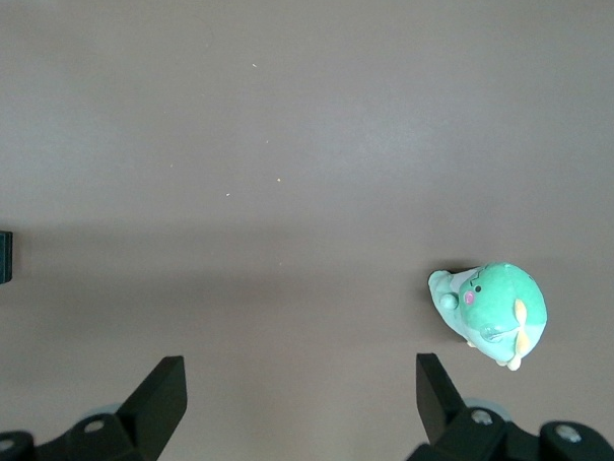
**Question:** Should the jaws be shifted right to match up with the toy at (x=492, y=304)? Return a boolean.
**Answer:** True

**Question:** how far forward along the tool axis is the toy at (x=492, y=304) relative to the finger tips
Report lengths in metres. Roughly is fine.
**Answer:** 0.30

